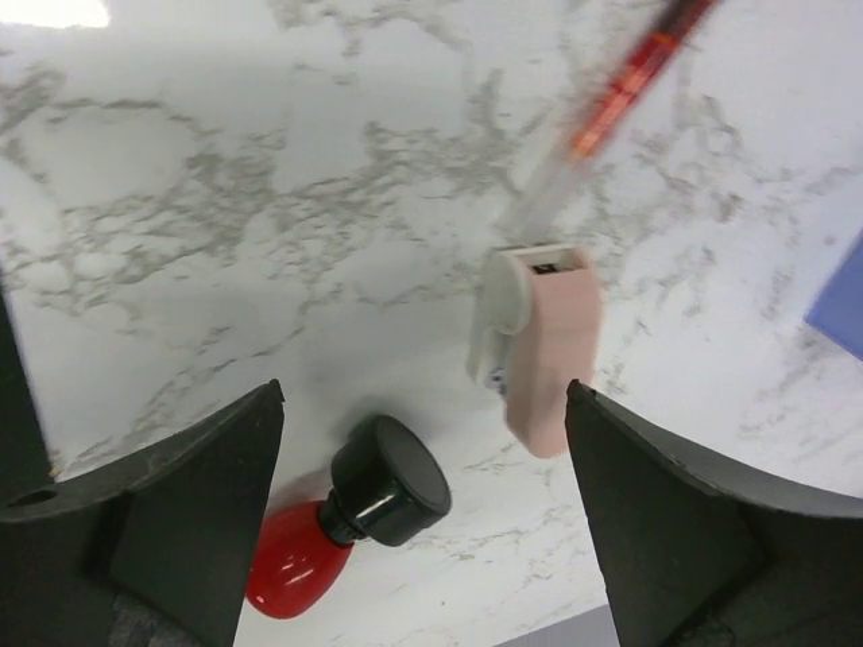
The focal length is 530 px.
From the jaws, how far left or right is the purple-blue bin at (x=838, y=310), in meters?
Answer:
About 0.208 meters right, I think.
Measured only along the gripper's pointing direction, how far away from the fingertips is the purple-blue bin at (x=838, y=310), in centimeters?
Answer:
Roughly 9.3 centimeters.
